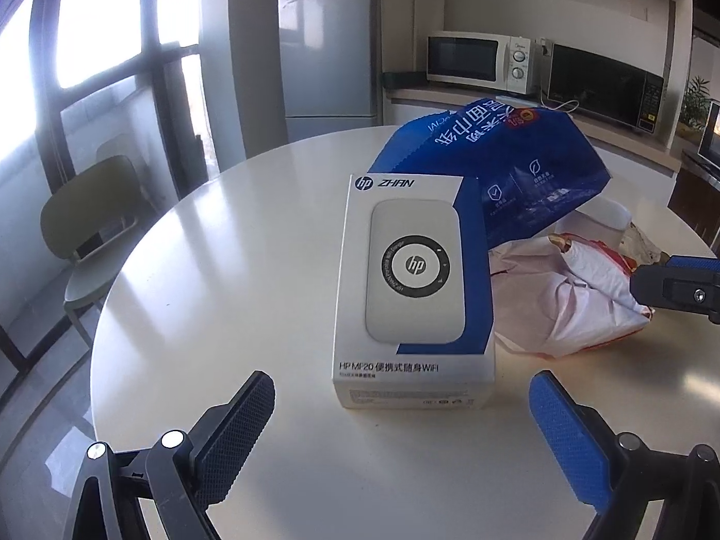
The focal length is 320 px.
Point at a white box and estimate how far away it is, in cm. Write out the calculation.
Location: (415, 313)
Edge pixels: (338, 291), (490, 292)
Size in pixels = sqrt((490 - 338)^2 + (292 - 291)^2) = 152 px
Physical size ≈ 7.4 cm
Distance from the camera = focal length * physical size / size in pixels = 320 * 7.4 / 152 = 15.6 cm
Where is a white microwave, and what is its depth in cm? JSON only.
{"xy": [475, 59], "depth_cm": 100.7}
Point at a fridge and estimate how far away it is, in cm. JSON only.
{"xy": [332, 71], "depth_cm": 108.7}
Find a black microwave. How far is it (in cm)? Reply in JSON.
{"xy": [612, 90], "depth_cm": 78.1}
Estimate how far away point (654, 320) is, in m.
0.199
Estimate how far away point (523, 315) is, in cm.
17.0
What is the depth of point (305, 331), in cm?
19.8
